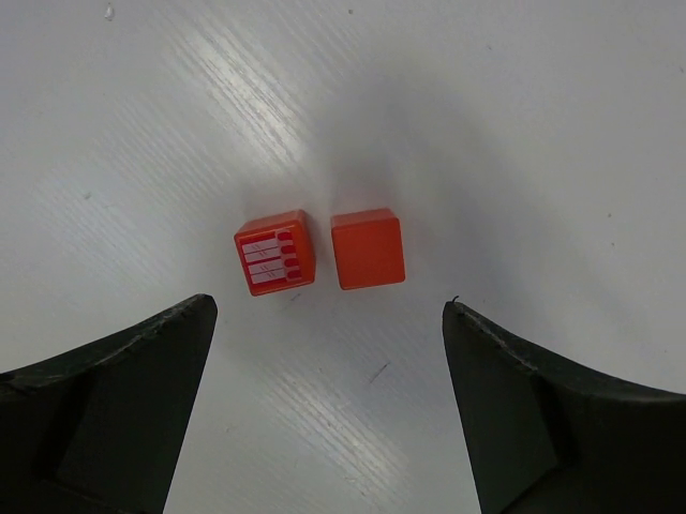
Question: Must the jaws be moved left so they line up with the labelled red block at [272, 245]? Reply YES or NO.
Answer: YES.

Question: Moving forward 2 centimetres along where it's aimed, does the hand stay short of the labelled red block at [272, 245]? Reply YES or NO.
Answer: YES.

